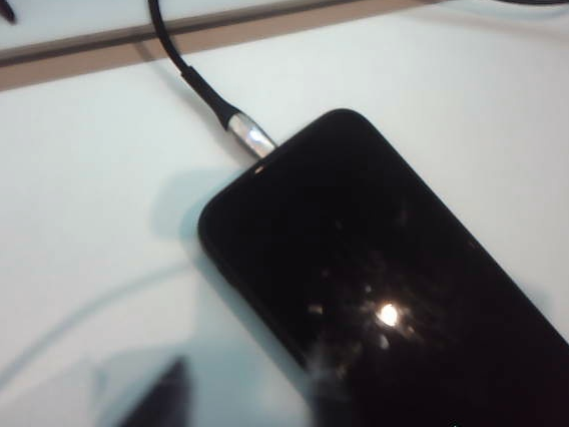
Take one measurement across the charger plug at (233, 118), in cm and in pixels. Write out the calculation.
Actual size ≈ 4.3 cm
Edge pixels: (183, 70), (268, 153)
Size in pixels = sqrt((268 - 183)^2 + (153 - 70)^2) = 119 px
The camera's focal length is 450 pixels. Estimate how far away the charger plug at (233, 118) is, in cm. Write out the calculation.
Depth = focal length * actual size / size in pixels = 450 * 4.3 / 119 = 16.3 cm
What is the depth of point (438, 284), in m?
0.17
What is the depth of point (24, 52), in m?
0.15
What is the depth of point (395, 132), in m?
0.19
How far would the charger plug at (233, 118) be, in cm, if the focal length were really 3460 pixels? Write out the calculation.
Depth = focal length * actual size / size in pixels = 3460 * 4.3 / 119 = 125.0 cm
